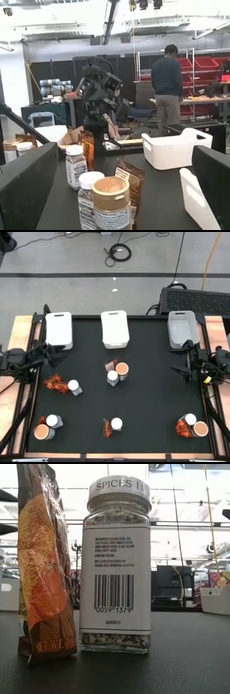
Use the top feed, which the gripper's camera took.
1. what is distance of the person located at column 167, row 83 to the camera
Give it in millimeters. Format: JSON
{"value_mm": 2566}
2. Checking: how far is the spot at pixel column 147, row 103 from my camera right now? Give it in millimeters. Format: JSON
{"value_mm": 4210}
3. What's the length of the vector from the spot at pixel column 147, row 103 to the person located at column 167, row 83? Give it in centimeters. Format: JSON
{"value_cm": 165.2}
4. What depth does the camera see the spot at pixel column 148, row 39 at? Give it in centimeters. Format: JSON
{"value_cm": 493.9}
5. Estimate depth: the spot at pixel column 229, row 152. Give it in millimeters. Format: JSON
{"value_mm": 2986}
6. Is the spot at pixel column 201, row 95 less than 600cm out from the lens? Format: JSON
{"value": true}
